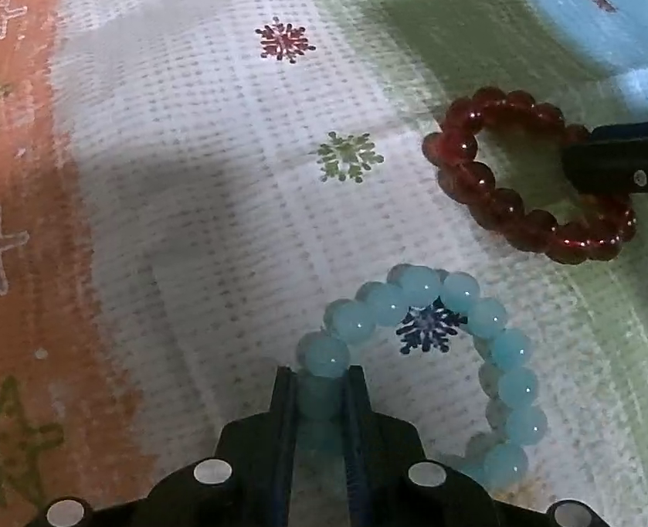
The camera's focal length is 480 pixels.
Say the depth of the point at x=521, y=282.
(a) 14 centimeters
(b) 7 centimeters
a
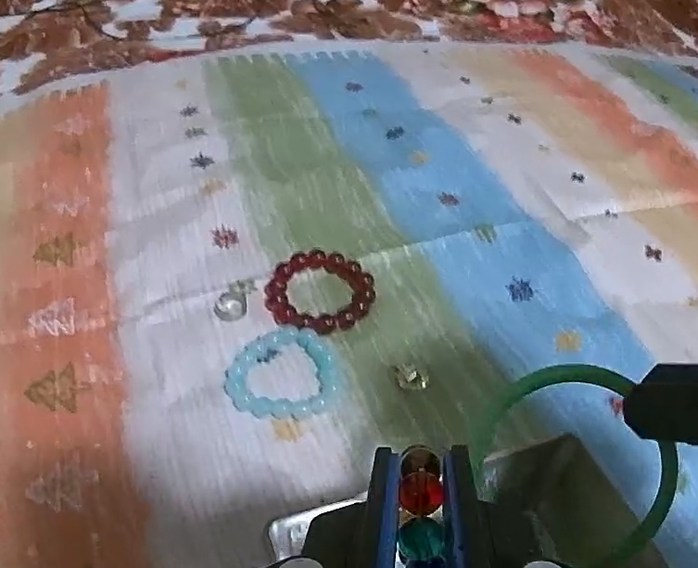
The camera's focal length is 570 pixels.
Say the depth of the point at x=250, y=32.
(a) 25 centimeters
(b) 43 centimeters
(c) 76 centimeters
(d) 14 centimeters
c
